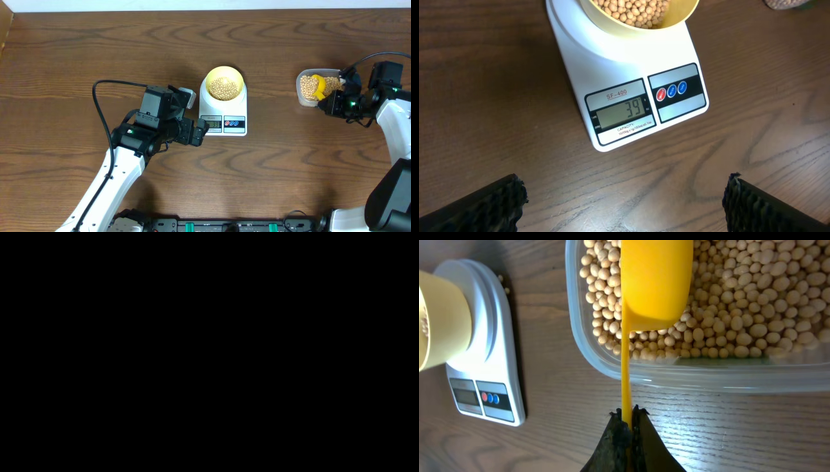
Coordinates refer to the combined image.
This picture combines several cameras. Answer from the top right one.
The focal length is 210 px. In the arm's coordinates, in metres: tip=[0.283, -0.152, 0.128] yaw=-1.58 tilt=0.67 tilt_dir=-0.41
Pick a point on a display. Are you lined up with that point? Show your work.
Display: at (624, 111)
Spot straight below the gripper: (588, 165)
Gap right in the picture ≈ 0.033 m
Gap up in the picture ≈ 0.057 m
Picture right, in the arm's axes = (cos(yaw), sin(yaw)) = (cos(-1.58), sin(-1.58)) = (-0.009, -1.000)
Picture up, in the arm's axes = (-sin(yaw), cos(yaw)) = (1.000, -0.009)
Move = gap right × picture right + gap up × picture up = 0.033 × (-0.009, -1.000) + 0.057 × (1.000, -0.009) = (0.057, -0.034) m
New position = tip + move = (0.283, -0.152) + (0.057, -0.034) = (0.340, -0.186) m
Distance to move = √(0.057² + (-0.034)²) = 0.066 m
Lined up (within 0.02 m)? 0.066 ≥ 0.02, so no
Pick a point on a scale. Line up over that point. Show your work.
Scale: at (624, 64)
Spot straight below the gripper: (588, 165)
Gap right in the picture ≈ 0.032 m
Gap up in the picture ≈ 0.105 m
Picture right, in the arm's axes = (cos(yaw), sin(yaw)) = (cos(-1.58), sin(-1.58)) = (-0.009, -1.000)
Picture up, in the arm's axes = (-sin(yaw), cos(yaw)) = (1.000, -0.009)
Move = gap right × picture right + gap up × picture up = 0.032 × (-0.009, -1.000) + 0.105 × (1.000, -0.009) = (0.105, -0.033) m
New position = tip + move = (0.283, -0.152) + (0.105, -0.033) = (0.388, -0.185) m
Distance to move = √(0.105² + (-0.033)²) = 0.110 m
Already lined up (within 0.02 m)? 0.110 ≥ 0.02, so no
